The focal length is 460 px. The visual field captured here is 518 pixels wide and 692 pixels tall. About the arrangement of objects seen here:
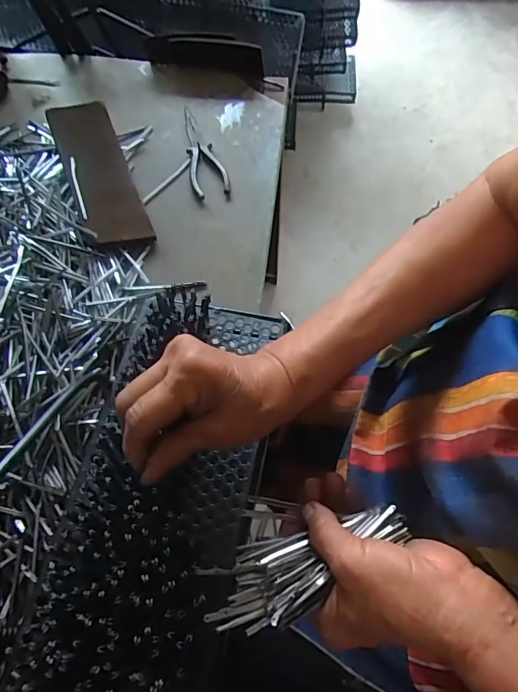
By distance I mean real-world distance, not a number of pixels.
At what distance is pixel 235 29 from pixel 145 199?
1.522ft

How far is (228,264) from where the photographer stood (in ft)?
1.89

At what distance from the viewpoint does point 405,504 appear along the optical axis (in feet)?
1.18

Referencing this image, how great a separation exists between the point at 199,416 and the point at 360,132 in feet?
4.42

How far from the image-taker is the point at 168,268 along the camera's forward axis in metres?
0.58

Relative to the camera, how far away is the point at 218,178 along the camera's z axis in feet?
2.06

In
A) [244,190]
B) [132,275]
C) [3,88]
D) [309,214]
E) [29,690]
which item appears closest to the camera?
[29,690]

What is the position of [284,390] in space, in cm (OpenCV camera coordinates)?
(1.6, 2.9, 29.6)

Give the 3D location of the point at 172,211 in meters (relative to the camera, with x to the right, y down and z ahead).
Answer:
(-0.115, -0.180, 0.611)

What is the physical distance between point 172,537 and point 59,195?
0.49 metres

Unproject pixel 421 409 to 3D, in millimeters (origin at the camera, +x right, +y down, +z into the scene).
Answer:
(122, 48, 343)

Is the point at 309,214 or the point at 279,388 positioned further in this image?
the point at 309,214

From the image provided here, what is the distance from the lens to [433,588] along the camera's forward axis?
247mm

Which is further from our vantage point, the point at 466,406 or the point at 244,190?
the point at 244,190

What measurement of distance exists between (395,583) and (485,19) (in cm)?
200.3

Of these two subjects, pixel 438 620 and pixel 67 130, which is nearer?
pixel 438 620

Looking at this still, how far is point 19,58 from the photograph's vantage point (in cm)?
77.4

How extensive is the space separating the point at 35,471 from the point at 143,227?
12.53 inches

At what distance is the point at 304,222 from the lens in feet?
4.05

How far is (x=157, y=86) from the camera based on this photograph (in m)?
0.73

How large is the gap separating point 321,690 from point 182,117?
73.0 cm

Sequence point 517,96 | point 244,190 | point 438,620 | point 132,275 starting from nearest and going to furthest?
point 438,620 → point 132,275 → point 244,190 → point 517,96

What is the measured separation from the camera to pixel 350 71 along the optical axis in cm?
135.1
